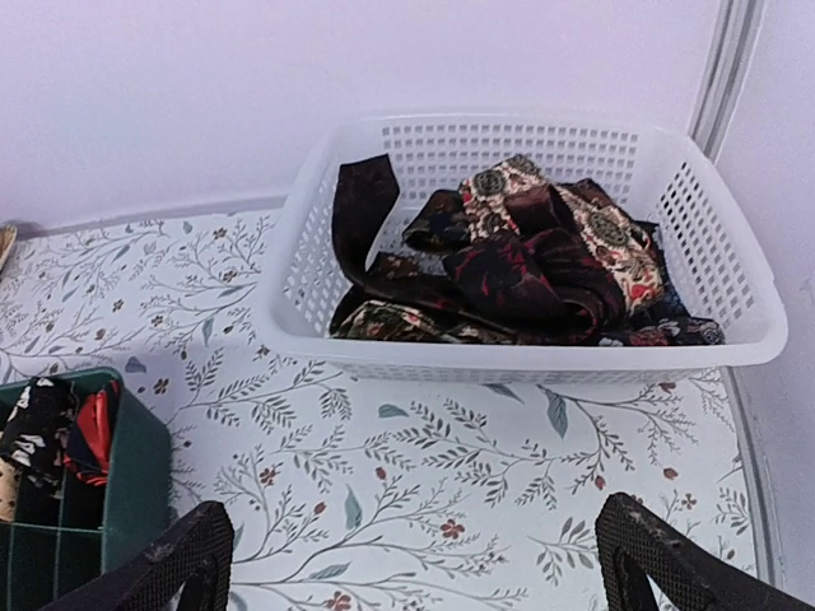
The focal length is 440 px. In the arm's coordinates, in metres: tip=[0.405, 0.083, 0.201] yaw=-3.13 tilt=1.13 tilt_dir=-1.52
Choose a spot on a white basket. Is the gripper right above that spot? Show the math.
White basket: at (650, 168)
Where the gripper would land: (443, 572)
Offset right in the picture ~ 0.227 m
Offset up in the picture ~ 0.312 m
Picture right, in the arm's axes = (cos(yaw), sin(yaw)) = (cos(-3.13), sin(-3.13)) = (-1.000, -0.012)
Picture up, in the arm's axes = (-sin(yaw), cos(yaw)) = (0.012, -1.000)
Move = offset right * picture right + offset up * picture up = 0.227 * (-1.000, -0.012) + 0.312 * (0.012, -1.000) = (-0.223, -0.315) m
New position = tip + move = (0.405, 0.083) + (-0.223, -0.315) = (0.182, -0.232) m
Length of the move = sqrt((-0.223)**2 + (-0.315)**2) = 0.386 m
Lined up (within 0.02 m)? 0.386 >= 0.02, so no
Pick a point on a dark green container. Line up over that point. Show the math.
Dark green container: at (83, 546)
Where the gripper would land: (443, 572)
Offset right in the picture ~ -0.245 m
Offset up in the picture ~ -0.014 m, after correcting for the viewing angle (in raw pixels, the point is above the landing spot)
Picture right, in the arm's axes = (cos(yaw), sin(yaw)) = (cos(-3.13), sin(-3.13)) = (-1.000, -0.012)
Picture up, in the arm's axes = (-sin(yaw), cos(yaw)) = (0.012, -1.000)
Move = offset right * picture right + offset up * picture up = -0.245 * (-1.000, -0.012) + (-0.014) * (0.012, -1.000) = (0.245, 0.017) m
New position = tip + move = (0.405, 0.083) + (0.245, 0.017) = (0.650, 0.100) m
Length of the move = sqrt(0.245**2 + 0.017**2) = 0.246 m
Already lined up (within 0.02 m)? 0.246 >= 0.02, so no
